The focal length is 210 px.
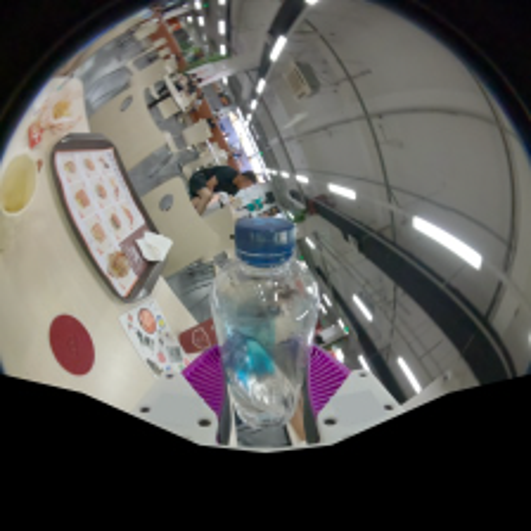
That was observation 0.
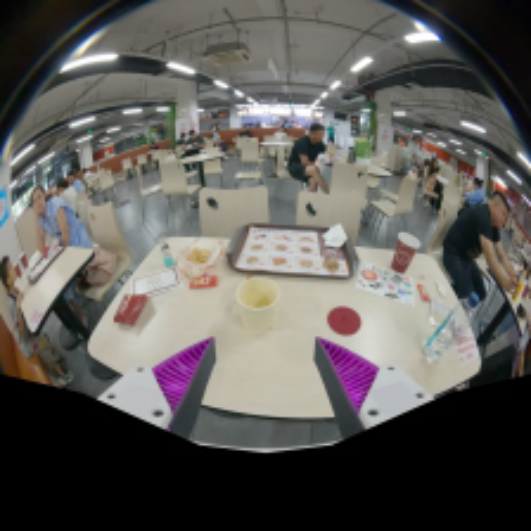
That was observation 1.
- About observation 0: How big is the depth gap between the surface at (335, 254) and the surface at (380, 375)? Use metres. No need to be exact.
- 2.0m
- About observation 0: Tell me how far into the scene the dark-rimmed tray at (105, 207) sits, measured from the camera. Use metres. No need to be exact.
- 0.3m
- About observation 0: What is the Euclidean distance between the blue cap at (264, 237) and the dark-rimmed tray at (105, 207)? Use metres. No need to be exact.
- 0.5m
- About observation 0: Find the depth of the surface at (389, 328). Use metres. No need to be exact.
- 4.8m
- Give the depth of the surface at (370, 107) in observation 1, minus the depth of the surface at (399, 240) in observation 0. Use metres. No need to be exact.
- 1.1m
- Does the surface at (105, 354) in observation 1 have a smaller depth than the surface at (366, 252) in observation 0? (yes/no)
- Yes
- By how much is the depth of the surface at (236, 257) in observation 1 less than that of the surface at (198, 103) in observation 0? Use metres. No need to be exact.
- 3.3m
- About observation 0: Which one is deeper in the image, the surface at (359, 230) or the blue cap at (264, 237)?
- The surface at (359, 230)
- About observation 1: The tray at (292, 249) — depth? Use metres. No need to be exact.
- 0.7m
